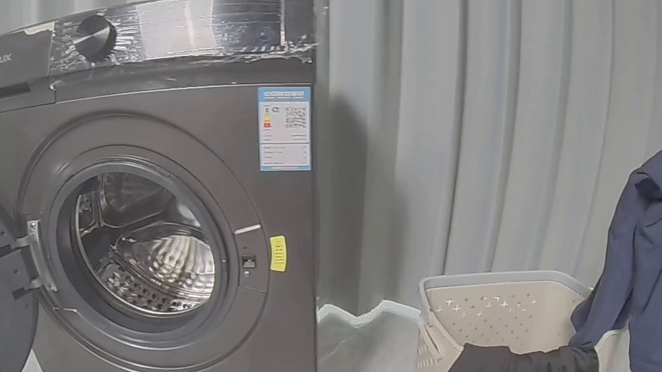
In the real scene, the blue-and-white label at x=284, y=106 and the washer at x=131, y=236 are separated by 61 cm, point to point.
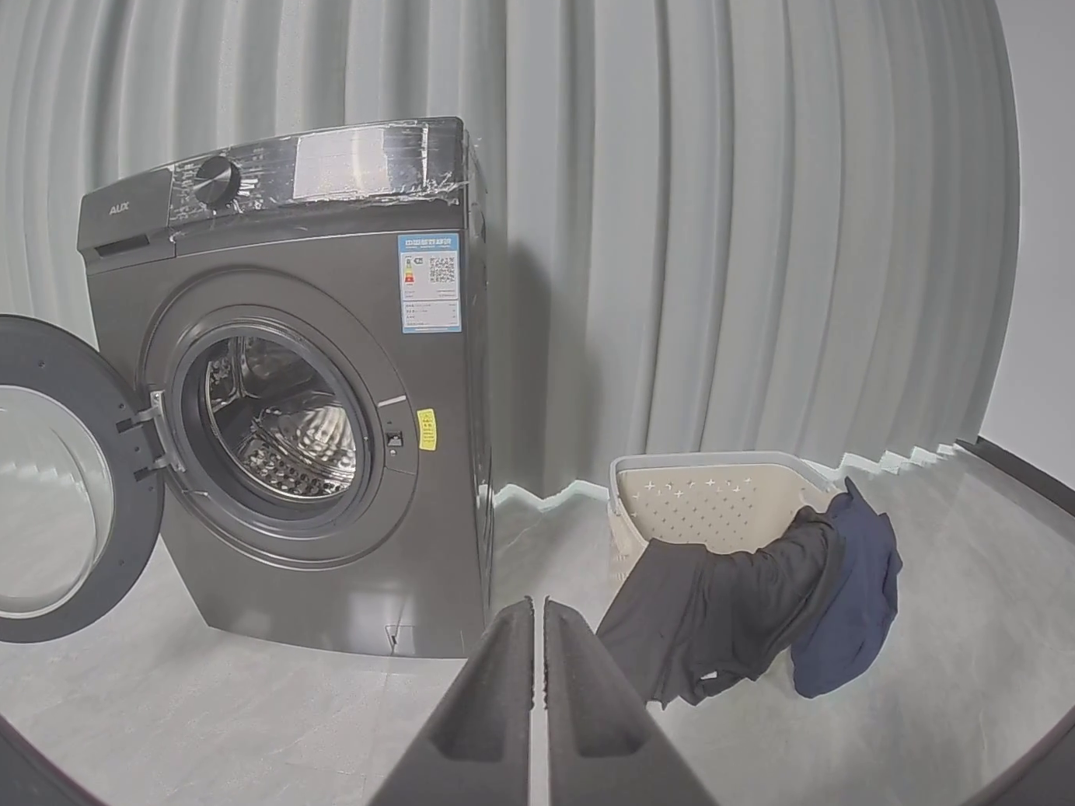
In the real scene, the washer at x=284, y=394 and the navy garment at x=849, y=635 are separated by 114 cm, point to point.
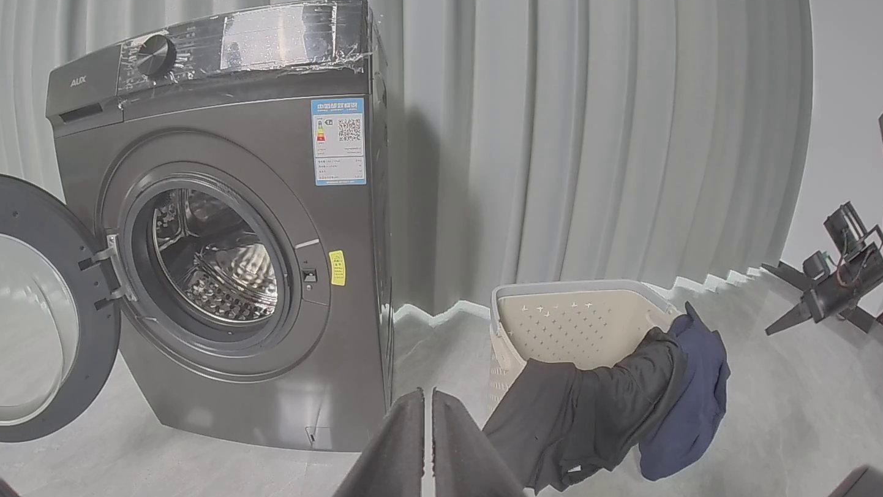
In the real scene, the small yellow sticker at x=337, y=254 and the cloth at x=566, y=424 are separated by 43 cm, point to point.
